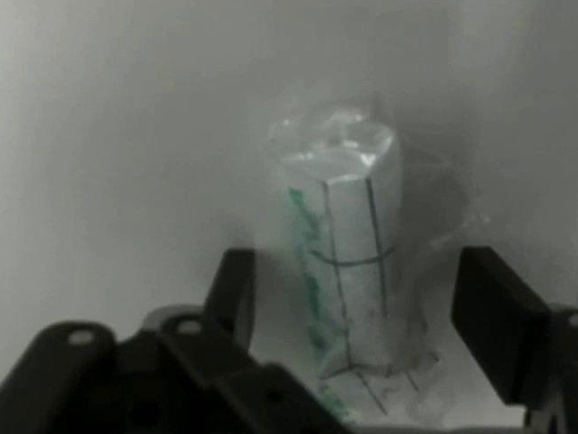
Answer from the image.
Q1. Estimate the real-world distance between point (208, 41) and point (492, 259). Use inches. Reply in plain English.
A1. The Euclidean distance from point (208, 41) to point (492, 259) measures 3.2 inches.

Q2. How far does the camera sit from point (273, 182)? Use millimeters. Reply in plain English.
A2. Point (273, 182) appears at a camera distance of 151 millimeters.

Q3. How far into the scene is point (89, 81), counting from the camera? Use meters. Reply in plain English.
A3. The distance between the lens and point (89, 81) is 0.133 meters.

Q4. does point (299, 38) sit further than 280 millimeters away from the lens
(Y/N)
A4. N.

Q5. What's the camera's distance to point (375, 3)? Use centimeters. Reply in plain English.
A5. The range from the camera to point (375, 3) is 13.9 centimeters.

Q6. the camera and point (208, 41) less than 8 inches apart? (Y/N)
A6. Y.

